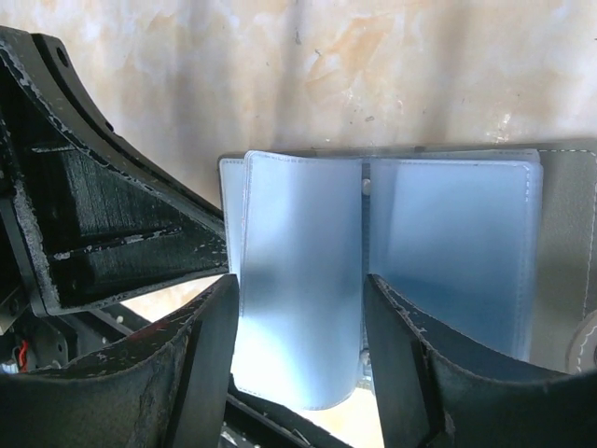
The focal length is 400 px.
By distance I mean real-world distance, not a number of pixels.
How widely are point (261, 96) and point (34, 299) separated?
0.122m

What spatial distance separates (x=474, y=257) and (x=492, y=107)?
5.2 centimetres

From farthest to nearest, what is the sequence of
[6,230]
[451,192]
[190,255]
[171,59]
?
[171,59], [190,255], [6,230], [451,192]

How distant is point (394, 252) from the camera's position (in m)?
0.134

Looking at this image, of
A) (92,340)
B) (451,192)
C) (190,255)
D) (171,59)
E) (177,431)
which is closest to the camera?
(177,431)

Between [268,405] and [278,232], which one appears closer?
[278,232]

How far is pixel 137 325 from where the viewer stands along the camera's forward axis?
0.288 meters

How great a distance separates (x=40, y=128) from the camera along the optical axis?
0.140 metres

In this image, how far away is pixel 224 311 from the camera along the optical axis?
120 mm

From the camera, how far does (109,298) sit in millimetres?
161

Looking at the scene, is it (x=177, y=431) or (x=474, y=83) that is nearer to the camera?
(x=177, y=431)

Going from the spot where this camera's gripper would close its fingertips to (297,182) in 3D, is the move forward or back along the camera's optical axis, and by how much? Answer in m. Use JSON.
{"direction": "back", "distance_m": 0.022}

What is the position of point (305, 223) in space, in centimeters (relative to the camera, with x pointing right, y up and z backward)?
(0.2, 0.0, -12.9)

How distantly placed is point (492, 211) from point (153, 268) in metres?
0.132

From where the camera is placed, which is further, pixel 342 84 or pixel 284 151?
pixel 284 151

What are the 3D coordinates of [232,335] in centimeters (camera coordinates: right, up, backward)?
(-2.1, -3.7, -13.3)

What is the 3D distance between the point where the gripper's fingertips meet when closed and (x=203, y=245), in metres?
0.050

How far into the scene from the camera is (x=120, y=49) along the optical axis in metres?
0.231

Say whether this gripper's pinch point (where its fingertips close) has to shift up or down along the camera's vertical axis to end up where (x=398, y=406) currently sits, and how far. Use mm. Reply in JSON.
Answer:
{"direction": "down", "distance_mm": 21}

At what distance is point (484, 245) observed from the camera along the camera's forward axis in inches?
4.53

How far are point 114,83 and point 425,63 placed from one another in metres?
0.185

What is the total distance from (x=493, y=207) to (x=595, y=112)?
0.146 ft

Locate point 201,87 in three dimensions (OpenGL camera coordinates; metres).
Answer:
(-0.048, 0.068, -0.203)

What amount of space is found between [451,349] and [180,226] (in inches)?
4.77

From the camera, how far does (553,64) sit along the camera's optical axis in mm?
120

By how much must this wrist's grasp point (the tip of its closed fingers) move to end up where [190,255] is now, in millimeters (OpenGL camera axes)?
(-47, 8, -25)

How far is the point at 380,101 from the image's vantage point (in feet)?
0.502
